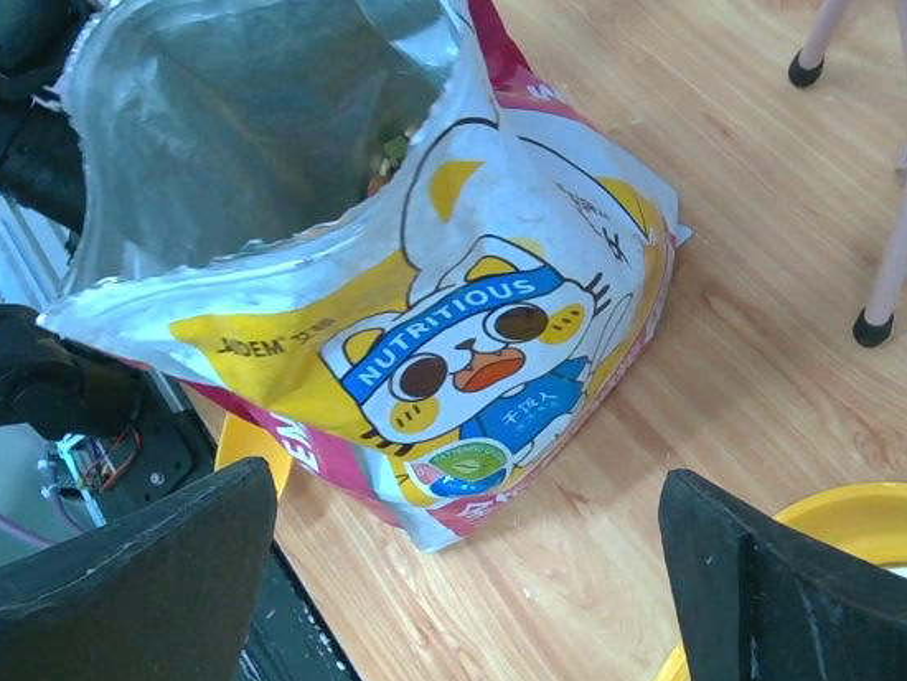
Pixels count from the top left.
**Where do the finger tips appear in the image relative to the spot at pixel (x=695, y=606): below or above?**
The finger tips appear above the spot at pixel (x=695, y=606) in the image.

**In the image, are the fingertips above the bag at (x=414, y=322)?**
No.

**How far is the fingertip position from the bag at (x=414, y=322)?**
I'd put it at 13.7 centimetres.

